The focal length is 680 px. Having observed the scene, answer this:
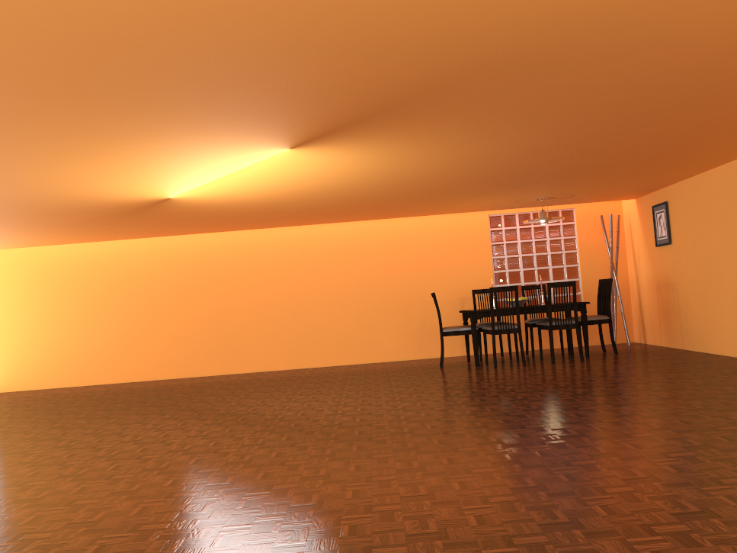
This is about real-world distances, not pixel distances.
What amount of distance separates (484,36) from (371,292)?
19.4ft

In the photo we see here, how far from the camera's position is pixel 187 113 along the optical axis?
10.6 ft

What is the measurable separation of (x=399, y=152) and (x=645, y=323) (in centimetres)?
485

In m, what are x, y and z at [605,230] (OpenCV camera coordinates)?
(2.86, -0.55, 8.14)

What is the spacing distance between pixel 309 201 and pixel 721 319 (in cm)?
395

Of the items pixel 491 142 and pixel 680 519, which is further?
pixel 491 142

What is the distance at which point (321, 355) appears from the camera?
8.34 m

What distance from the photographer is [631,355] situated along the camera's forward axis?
6904 mm

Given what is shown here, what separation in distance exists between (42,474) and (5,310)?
5.72 meters

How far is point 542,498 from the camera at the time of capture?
2399 millimetres

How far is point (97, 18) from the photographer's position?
2.16 meters

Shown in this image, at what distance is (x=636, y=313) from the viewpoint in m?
8.21

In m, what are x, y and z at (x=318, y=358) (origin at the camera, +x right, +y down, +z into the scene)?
(-0.62, 1.02, 8.35)

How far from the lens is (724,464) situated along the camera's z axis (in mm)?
2640

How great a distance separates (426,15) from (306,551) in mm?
1805

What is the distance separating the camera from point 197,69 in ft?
8.79

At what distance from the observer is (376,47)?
2598 mm

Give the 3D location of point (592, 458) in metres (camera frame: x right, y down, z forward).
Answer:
(0.96, 0.78, 2.89)

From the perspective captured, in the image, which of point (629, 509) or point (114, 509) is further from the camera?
point (114, 509)

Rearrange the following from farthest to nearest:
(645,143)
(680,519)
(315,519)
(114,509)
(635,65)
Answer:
(645,143) → (635,65) → (114,509) → (315,519) → (680,519)

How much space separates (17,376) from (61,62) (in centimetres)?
697

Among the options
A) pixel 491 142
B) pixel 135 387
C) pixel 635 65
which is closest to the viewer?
pixel 635 65

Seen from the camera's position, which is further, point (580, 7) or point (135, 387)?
point (135, 387)
